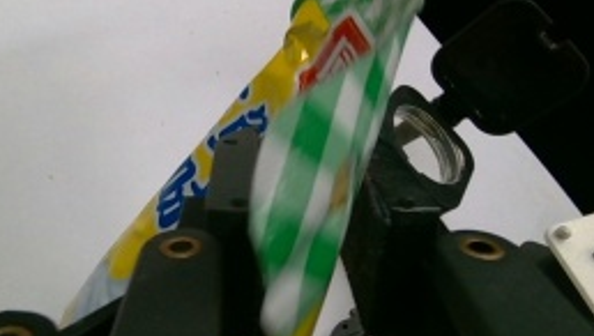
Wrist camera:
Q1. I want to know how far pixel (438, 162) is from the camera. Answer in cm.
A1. 33.7

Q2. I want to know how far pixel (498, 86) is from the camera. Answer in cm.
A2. 33.2

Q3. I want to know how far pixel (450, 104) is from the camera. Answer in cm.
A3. 34.9

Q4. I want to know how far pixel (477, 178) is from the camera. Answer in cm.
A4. 50.3

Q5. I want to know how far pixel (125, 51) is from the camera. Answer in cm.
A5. 31.3

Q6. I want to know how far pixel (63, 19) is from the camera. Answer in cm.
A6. 29.5

